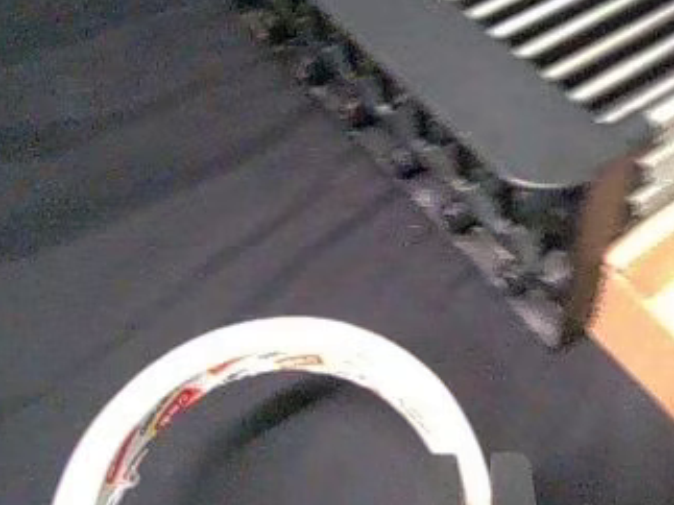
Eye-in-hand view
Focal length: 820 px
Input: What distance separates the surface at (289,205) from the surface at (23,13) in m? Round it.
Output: ~0.18m
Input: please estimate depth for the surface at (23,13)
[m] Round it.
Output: ~0.40m
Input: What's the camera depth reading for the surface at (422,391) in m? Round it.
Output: ~0.19m
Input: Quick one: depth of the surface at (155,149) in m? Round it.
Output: ~0.33m
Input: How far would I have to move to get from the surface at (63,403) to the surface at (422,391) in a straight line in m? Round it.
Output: ~0.13m
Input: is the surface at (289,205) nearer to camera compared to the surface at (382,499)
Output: no
